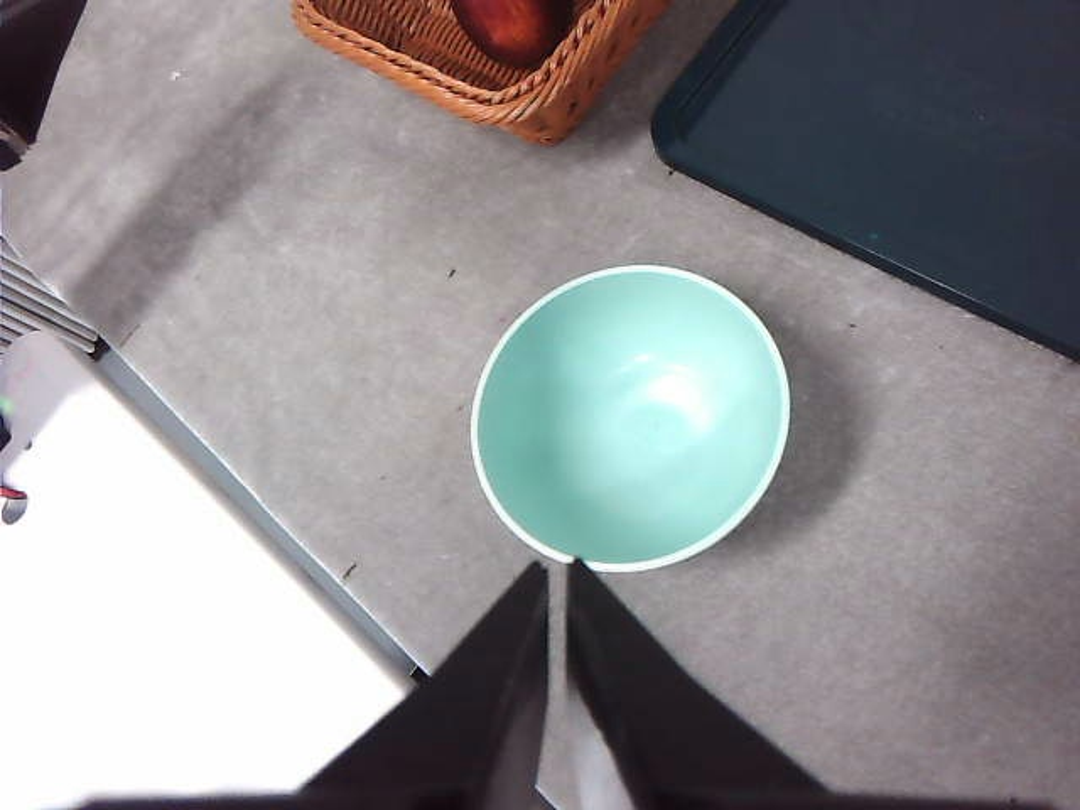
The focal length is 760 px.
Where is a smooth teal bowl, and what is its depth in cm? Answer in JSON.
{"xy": [631, 405], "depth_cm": 33.8}
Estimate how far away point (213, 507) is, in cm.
39.5
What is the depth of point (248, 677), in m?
0.353
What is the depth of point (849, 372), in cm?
31.6
